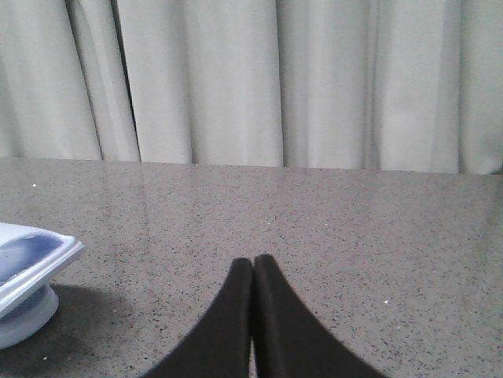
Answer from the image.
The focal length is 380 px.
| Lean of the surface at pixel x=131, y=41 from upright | 1° |
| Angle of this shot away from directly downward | 66° |
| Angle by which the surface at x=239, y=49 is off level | 88° |
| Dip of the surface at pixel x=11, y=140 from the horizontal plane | 87° |
